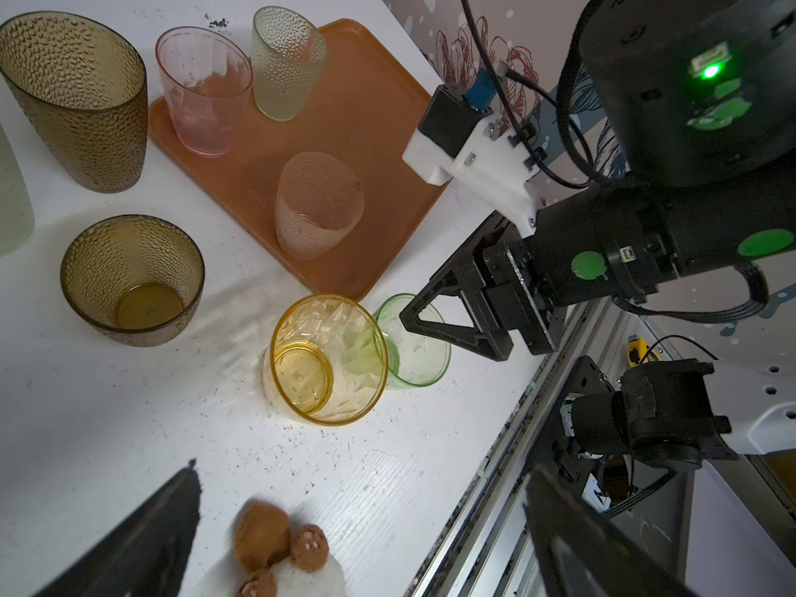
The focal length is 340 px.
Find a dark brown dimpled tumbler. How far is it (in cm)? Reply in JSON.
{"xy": [70, 67], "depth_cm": 24.5}
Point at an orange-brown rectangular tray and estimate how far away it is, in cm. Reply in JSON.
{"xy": [359, 117], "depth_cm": 45.3}
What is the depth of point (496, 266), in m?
0.180
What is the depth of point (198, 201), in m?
0.319
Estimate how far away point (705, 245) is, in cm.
14.4
